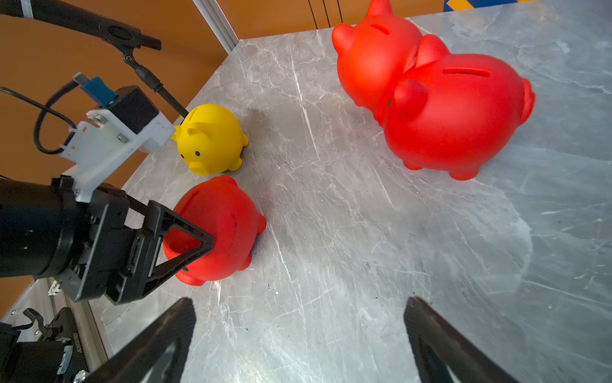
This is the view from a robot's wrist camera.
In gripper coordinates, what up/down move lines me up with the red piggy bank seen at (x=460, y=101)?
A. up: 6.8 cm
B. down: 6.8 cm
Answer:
A
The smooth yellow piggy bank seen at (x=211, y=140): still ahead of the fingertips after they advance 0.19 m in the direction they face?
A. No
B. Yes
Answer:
B
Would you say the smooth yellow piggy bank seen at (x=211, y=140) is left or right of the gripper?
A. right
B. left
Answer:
B
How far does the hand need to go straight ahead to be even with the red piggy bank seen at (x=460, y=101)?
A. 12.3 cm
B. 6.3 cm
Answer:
A
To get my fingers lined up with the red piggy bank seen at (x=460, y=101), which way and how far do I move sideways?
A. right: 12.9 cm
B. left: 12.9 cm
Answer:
A
